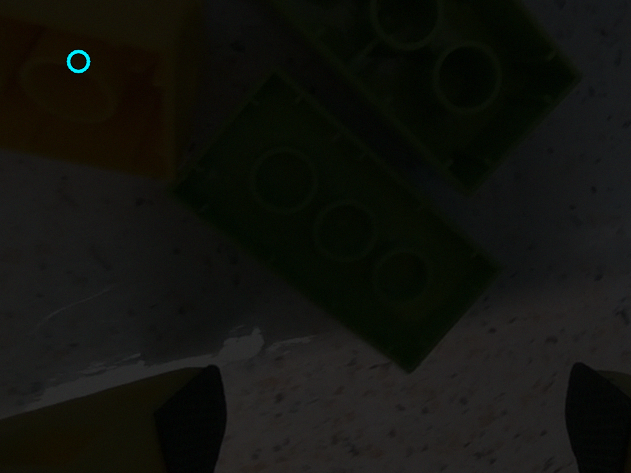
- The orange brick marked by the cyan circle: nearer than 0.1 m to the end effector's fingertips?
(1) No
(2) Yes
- 2
